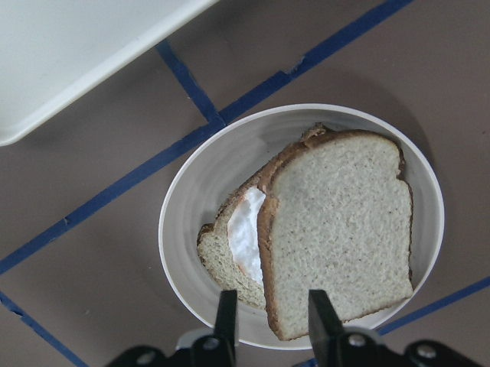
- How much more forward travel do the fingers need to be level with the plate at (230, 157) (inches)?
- 3.4 inches.
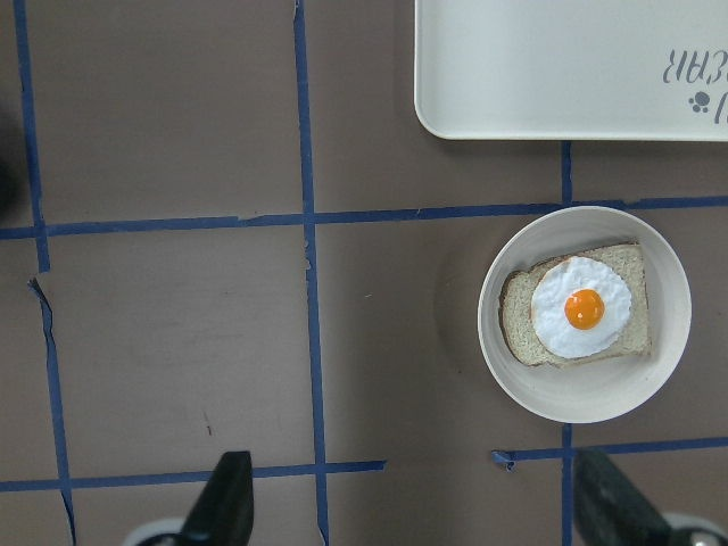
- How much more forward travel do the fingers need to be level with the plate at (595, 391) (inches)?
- 13.2 inches.
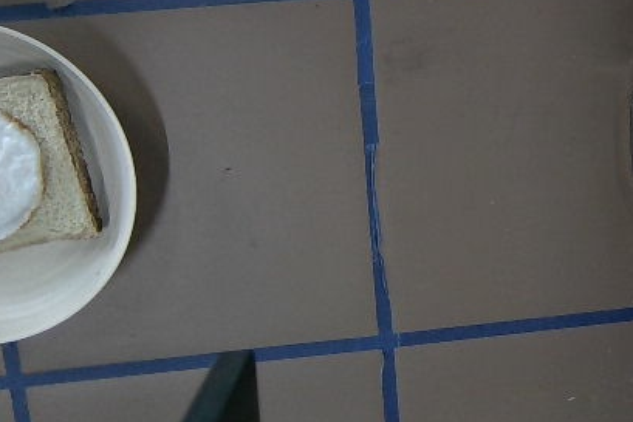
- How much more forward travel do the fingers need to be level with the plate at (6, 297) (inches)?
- 11.1 inches.
